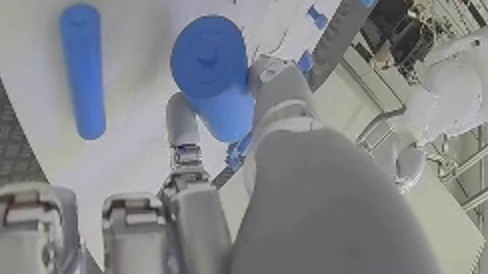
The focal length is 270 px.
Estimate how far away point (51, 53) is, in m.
0.084
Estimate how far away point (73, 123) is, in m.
0.116
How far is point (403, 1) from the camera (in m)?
1.489
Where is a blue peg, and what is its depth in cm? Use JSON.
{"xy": [81, 65], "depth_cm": 8.2}
